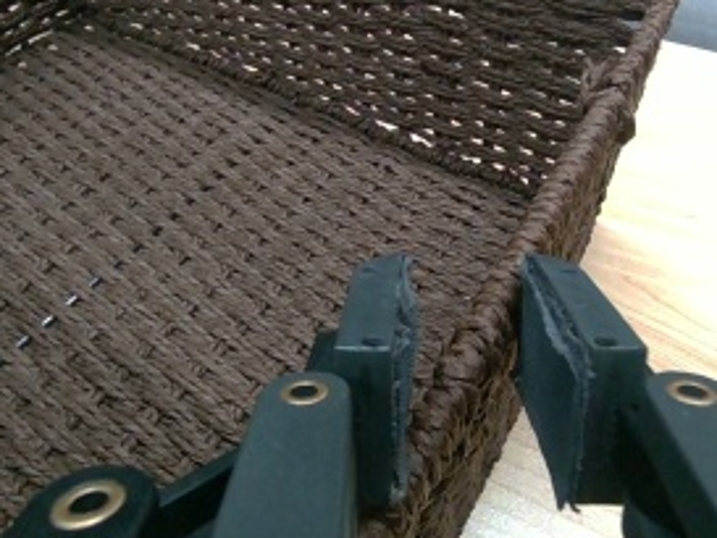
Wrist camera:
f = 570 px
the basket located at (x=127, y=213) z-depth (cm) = 28.5
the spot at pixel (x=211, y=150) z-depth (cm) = 30.9
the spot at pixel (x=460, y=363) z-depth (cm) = 9.0
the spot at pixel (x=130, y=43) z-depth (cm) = 38.2
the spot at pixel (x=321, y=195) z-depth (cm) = 28.3
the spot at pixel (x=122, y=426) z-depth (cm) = 21.4
